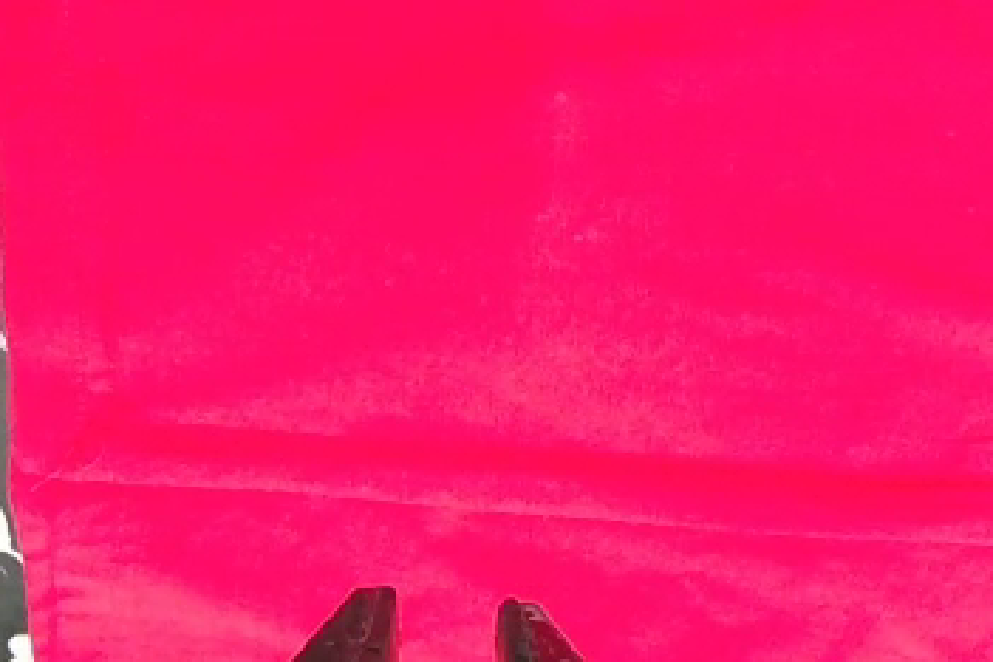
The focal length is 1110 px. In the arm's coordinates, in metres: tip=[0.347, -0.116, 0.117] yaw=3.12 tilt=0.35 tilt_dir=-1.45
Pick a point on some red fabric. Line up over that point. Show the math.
Red fabric: pixel (782, 250)
Where the gripper would land: (478, 335)
Error right in the picture ~ 0.062 m
Error up in the picture ~ 0.022 m
Picture right, in the arm's axes = (cos(yaw), sin(yaw)) = (cos(3.12), sin(3.12)) = (-1.000, 0.022)
Picture up, in the arm's axes = (-sin(yaw), cos(yaw)) = (-0.022, -1.000)
Move = error right * picture right + error up * picture up = 0.062 * (-1.000, 0.022) + 0.022 * (-0.022, -1.000) = (-0.062, -0.021) m
Goal = tip + move = (0.347, -0.116) + (-0.062, -0.021) = (0.285, -0.137) m
Distance to move = sqrt((-0.062)**2 + (-0.021)**2) = 0.065 m
Lined up before moving (within 0.02 m)? 0.065 >= 0.02, so no
